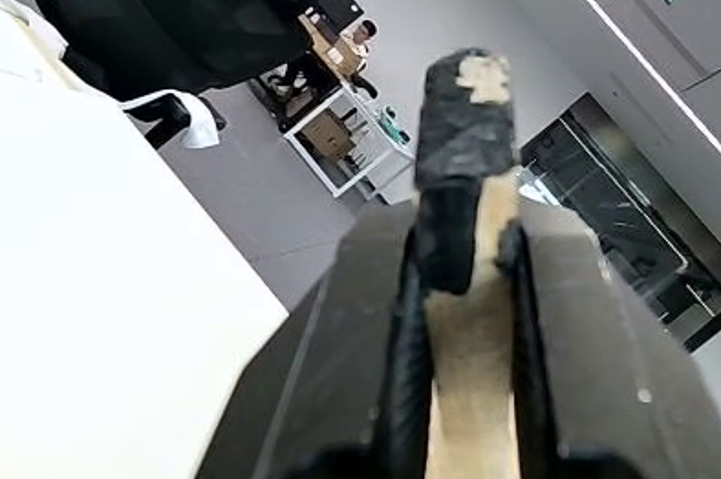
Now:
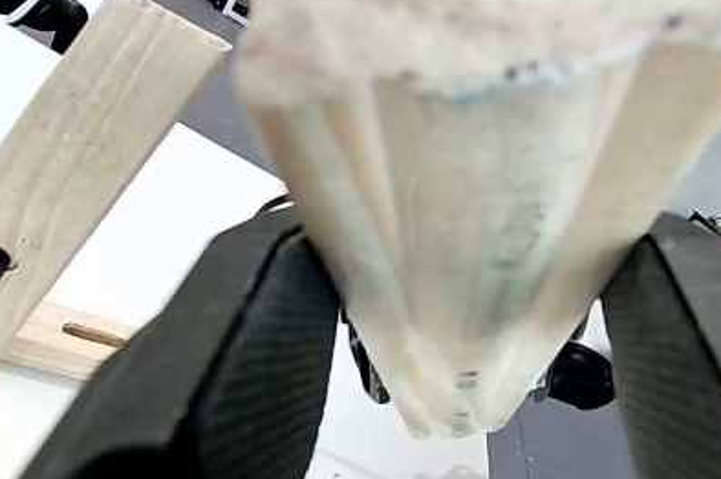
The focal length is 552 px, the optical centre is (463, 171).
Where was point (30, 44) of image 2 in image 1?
[148, 152]
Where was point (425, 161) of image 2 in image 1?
moved
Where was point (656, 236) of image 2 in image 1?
on the gripper
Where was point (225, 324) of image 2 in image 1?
on the gripper
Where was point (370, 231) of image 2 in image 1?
moved
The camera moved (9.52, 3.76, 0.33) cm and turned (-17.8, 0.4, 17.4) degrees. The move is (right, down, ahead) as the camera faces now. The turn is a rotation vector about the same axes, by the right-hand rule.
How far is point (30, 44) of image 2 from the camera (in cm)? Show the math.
Same point in image 1: (148, 152)
Lens distortion: small
With the camera's turn undone = (148, 152) rotated by (17.8, -0.4, -17.4) degrees = (115, 78)
Disparity in x = 115 − 30 = 85 px
Pixels from centre = 115 − 463 = -348 px
Depth = (focal length × move right − pixels from centre × move ahead) ÷ disparity = (552 × 9.52 − (-348) × 0.33) ÷ 85 = (5255.04 − (-114.84)) ÷ 85 = 5369.88 ÷ 85 = 63.2 cm
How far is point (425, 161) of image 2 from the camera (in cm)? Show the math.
Same point in image 1: it moved, so can't triangulate
Depth ≈ 6.0 cm
